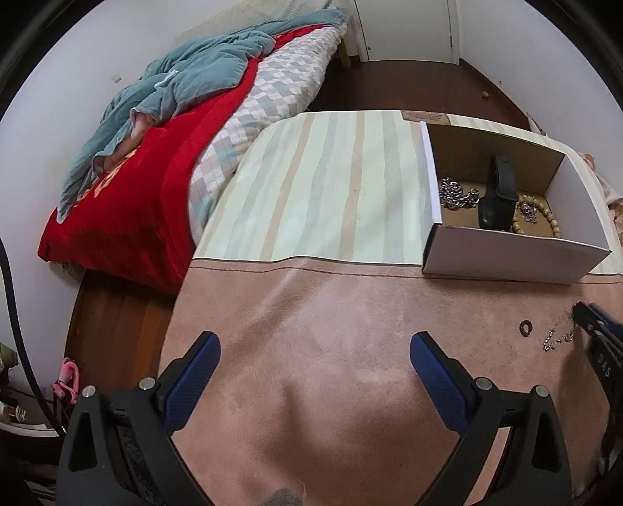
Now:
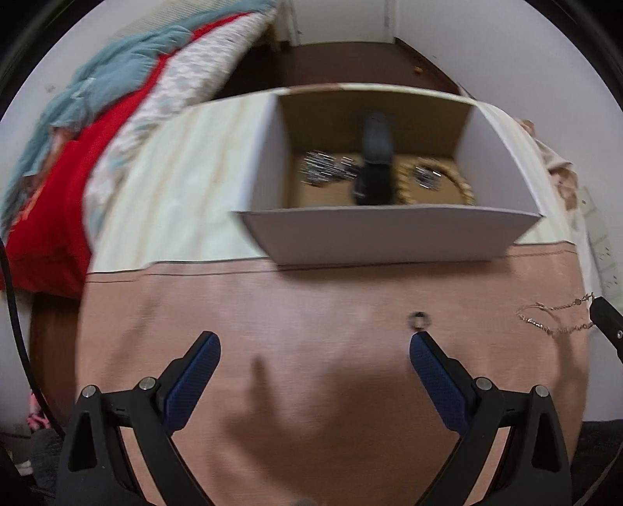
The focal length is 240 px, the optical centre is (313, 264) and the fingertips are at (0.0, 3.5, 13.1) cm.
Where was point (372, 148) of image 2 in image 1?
[503, 185]
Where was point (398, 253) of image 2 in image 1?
[518, 272]
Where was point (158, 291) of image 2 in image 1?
[299, 285]
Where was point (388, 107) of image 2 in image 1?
[507, 150]
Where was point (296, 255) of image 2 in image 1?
[451, 266]
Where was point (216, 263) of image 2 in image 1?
[365, 265]
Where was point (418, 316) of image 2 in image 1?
[526, 324]
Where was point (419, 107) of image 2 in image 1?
[529, 153]
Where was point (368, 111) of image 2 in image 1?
[492, 150]
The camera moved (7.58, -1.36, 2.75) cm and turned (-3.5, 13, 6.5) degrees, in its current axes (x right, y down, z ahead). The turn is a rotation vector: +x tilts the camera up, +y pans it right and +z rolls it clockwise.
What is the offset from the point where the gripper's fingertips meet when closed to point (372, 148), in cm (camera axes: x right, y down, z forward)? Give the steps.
Match in image 1: (503, 185)
Lens distortion: too large to triangulate
Depth: about 14.8 cm
Right of the camera: about 4.1 cm
Down from the camera: about -8.0 cm
From the fingertips = (right, down, depth) - fingertips = (4.1, -8.0, 14.8) - (0.0, 3.5, 13.1) = (4.1, -11.5, 1.7) cm
Between the fingers? no
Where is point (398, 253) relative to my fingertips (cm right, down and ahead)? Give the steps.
Match in image 1: (518, 272)
Lens distortion: too large to triangulate
Depth: about 14.9 cm
Right of the camera: about 5.5 cm
Down from the camera: about -0.7 cm
From the fingertips = (right, down, depth) - fingertips = (5.5, -0.7, 14.9) - (0.0, 3.5, 13.1) = (5.5, -4.2, 1.8) cm
Between the fingers? no
